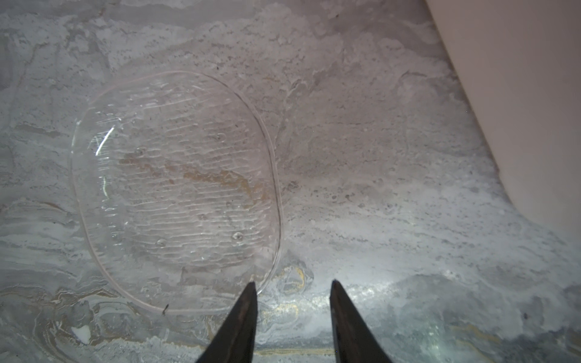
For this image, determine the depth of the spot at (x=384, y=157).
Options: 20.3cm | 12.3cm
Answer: 12.3cm
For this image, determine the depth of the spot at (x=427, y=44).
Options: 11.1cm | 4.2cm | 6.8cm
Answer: 11.1cm
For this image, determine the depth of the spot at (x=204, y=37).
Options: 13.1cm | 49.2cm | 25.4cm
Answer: 13.1cm
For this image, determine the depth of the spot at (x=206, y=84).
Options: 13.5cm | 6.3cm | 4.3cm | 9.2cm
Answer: 13.5cm
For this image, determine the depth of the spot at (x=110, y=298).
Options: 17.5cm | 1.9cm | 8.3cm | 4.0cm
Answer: 17.5cm
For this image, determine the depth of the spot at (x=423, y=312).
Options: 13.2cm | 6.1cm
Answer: 13.2cm
